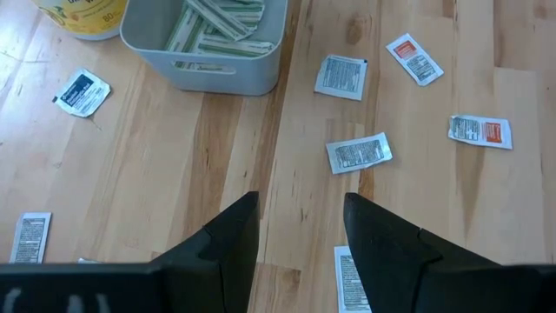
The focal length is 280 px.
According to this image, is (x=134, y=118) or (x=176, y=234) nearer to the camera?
(x=176, y=234)

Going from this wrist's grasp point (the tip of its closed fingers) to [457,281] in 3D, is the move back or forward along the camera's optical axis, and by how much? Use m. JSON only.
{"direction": "back", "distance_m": 0.059}

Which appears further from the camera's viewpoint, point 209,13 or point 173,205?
point 209,13

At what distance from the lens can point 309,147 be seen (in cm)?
28.9

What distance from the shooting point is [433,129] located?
0.949 feet

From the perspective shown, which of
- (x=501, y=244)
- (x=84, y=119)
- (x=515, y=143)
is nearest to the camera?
(x=501, y=244)

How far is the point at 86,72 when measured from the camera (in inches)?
12.58

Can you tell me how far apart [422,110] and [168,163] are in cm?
27.1

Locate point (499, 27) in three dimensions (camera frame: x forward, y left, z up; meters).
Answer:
(0.316, -0.249, 0.149)

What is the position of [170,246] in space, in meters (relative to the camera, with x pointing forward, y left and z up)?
(0.270, 0.106, -0.085)

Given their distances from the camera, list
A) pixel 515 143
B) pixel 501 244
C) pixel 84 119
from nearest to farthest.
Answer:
pixel 501 244, pixel 515 143, pixel 84 119

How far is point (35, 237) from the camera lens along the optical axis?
27.5 centimetres

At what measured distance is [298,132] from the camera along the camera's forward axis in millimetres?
294

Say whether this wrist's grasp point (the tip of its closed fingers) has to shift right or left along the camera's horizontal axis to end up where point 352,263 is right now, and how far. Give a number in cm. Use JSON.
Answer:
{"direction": "right", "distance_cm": 5.7}

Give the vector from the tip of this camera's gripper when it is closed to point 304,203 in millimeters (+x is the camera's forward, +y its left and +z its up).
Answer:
(166, -14, -25)

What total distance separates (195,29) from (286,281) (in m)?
0.280

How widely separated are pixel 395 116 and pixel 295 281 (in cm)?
19.3

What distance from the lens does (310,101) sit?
0.302 metres

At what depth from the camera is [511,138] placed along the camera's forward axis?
0.284 meters

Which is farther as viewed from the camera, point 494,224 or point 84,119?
point 84,119

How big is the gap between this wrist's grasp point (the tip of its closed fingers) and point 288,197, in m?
0.169

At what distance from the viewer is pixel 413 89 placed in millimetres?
300

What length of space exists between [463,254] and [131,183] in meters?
0.296

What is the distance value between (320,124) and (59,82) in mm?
299

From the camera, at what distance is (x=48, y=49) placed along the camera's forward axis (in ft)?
1.080

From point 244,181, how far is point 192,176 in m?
0.054

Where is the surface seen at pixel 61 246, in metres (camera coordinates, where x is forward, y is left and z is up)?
(0.273, 0.215, -0.086)
